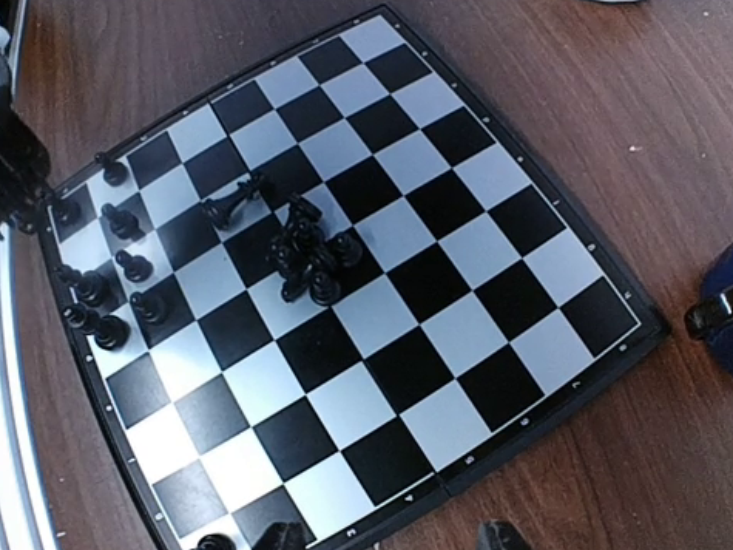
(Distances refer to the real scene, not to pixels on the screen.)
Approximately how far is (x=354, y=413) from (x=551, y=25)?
0.973ft

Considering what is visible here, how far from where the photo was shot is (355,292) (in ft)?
0.859

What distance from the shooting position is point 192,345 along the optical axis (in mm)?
260

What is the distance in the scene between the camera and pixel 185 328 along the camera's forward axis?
263mm

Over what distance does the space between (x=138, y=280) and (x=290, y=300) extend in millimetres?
90

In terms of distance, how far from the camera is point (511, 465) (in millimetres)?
242

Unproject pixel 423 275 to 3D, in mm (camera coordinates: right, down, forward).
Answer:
(29, 0, 262)

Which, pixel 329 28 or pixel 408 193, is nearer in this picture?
pixel 408 193

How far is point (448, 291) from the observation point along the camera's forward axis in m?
0.258

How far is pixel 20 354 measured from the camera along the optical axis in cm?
28.5

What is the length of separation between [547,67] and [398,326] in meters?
0.207

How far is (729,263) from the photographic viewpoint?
0.224m

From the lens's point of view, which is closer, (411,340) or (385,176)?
(411,340)

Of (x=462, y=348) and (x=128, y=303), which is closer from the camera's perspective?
(x=462, y=348)

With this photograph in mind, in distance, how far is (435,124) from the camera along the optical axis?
291 mm

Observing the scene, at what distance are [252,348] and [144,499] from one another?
9.9cm

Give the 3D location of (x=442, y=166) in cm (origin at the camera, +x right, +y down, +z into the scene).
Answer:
(4.1, -6.0, 28.2)

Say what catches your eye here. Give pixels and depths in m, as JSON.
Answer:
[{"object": "board", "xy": [412, 366], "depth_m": 0.247}]
